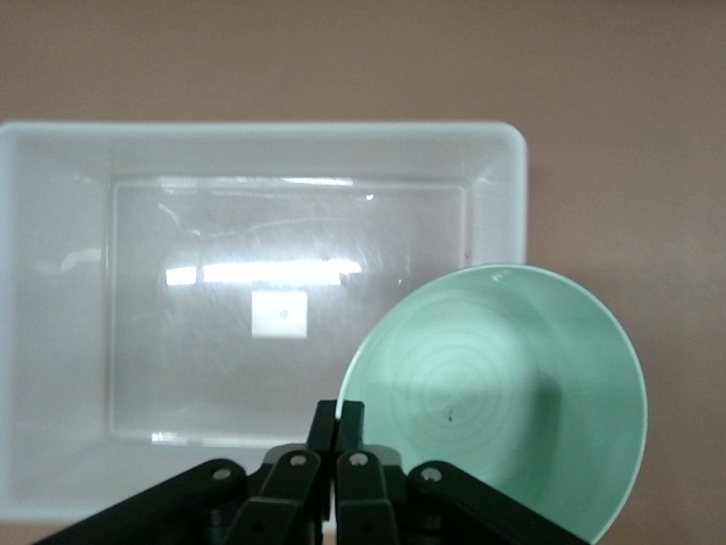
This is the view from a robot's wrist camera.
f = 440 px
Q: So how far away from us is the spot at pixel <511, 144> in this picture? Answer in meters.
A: 0.261 meters
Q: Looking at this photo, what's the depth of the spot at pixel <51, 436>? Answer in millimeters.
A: 314 millimeters
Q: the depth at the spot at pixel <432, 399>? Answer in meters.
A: 0.199 meters
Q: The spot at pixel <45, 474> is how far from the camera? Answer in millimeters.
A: 301 millimeters
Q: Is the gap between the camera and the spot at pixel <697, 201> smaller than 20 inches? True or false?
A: true
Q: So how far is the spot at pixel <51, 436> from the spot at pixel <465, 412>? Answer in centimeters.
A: 29.9 centimeters
